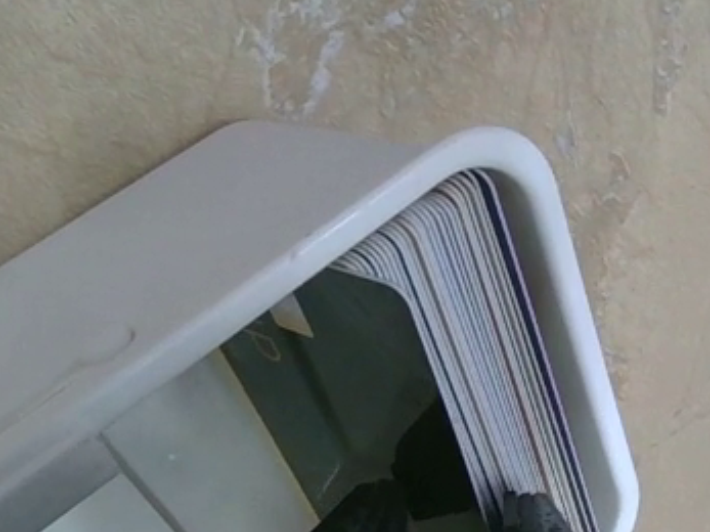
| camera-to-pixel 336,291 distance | 13.2 cm |
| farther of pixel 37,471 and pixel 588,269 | pixel 588,269 |
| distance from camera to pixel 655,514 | 27.9 cm |
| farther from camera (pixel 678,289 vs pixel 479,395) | pixel 678,289 |
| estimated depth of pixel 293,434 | 17.3 cm |
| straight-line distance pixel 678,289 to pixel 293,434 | 13.3 cm |
